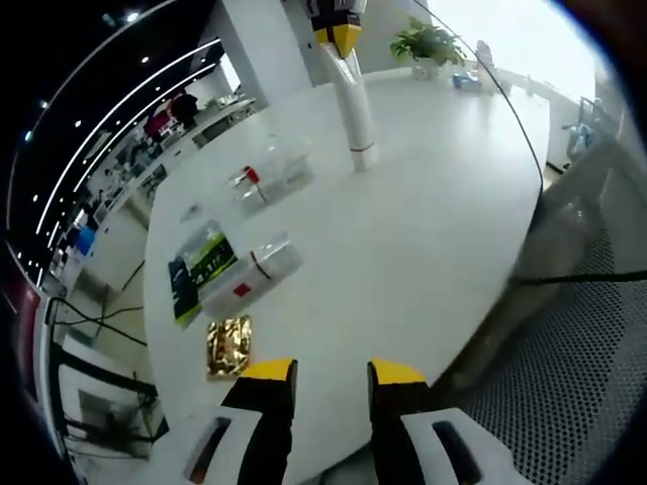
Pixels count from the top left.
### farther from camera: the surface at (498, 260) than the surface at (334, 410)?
yes

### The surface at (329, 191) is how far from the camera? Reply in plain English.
In camera coordinates, the surface at (329, 191) has a depth of 10.8 inches.

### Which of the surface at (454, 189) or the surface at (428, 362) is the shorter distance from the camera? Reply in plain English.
Of the surface at (428, 362) and the surface at (454, 189), the one nearer the lens is the surface at (428, 362).

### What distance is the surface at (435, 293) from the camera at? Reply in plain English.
The distance from the camera to the surface at (435, 293) is 6.4 inches.

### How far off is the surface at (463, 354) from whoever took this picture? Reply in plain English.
The surface at (463, 354) has a depth from the camera of 5.1 inches.

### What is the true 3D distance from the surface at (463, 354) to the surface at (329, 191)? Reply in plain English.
From the surface at (463, 354) to the surface at (329, 191) it is 9.5 inches.

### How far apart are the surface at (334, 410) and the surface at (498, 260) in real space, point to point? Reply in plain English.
The actual distance between the surface at (334, 410) and the surface at (498, 260) is close to 7.7 inches.

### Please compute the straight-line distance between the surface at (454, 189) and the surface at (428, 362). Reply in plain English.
The straight-line distance between the surface at (454, 189) and the surface at (428, 362) is 7.9 inches.

